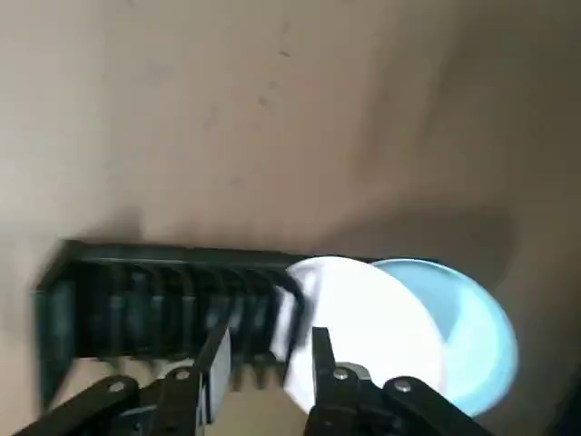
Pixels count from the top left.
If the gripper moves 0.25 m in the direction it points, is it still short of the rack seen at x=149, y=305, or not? Nope
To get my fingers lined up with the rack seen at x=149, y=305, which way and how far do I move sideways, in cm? Left: 12 cm
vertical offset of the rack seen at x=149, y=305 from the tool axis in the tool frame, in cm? Down: 4 cm
